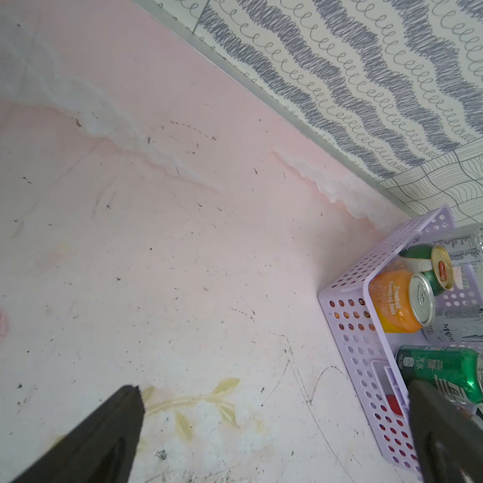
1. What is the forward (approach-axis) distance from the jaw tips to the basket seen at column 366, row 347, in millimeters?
The basket seen at column 366, row 347 is 183 mm ahead.
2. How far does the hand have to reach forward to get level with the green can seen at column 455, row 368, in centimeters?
18.2 cm forward.
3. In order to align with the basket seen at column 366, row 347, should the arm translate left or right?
For the basket seen at column 366, row 347, it's right.
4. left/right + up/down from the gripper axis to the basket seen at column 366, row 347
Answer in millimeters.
To center the basket seen at column 366, row 347 on the tool axis, the gripper moves 111 mm to the right and 169 mm down.
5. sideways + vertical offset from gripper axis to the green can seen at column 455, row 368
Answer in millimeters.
Go 226 mm to the right and 201 mm down.
